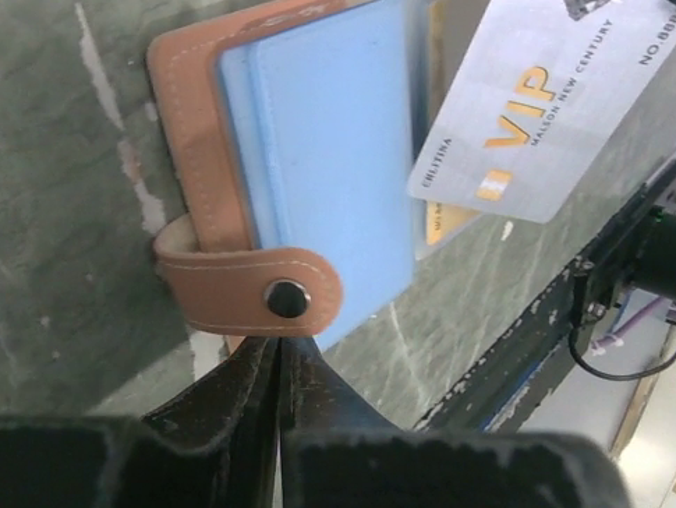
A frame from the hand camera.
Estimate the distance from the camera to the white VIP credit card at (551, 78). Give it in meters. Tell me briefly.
Around 0.15 meters.
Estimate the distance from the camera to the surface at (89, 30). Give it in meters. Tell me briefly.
Around 0.10 meters.
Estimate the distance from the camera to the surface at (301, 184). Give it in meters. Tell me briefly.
Around 0.14 meters.
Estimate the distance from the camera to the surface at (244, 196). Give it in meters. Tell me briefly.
Around 0.14 meters.
